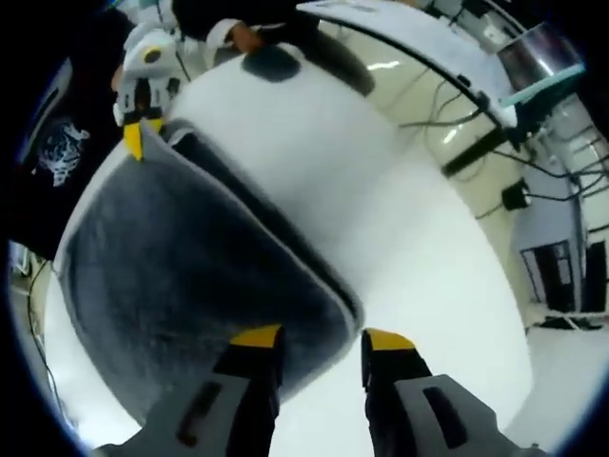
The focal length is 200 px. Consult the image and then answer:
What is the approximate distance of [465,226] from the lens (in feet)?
0.705

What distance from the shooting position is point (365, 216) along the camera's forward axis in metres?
0.193

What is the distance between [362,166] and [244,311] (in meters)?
0.184

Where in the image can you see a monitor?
[533, 57]

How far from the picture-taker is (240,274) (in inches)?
6.24

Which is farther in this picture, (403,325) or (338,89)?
(338,89)

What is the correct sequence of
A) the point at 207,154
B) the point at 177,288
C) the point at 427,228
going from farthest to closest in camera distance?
the point at 427,228 → the point at 207,154 → the point at 177,288

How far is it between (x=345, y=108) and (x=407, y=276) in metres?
0.215

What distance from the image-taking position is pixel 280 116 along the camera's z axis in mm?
200

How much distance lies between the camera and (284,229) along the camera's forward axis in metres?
0.177

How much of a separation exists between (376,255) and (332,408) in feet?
0.555

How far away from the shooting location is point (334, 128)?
0.680ft

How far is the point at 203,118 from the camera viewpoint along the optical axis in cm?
18.6

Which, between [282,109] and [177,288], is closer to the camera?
[177,288]

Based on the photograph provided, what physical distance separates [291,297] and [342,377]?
0.320ft

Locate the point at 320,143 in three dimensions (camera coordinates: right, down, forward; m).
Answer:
(0.002, -0.102, 0.200)

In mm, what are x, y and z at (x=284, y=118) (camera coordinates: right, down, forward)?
(-38, -138, 200)

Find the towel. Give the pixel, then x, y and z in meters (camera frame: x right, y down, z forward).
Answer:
[190,257], at (-0.114, 0.017, 0.153)

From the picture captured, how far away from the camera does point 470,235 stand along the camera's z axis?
214mm
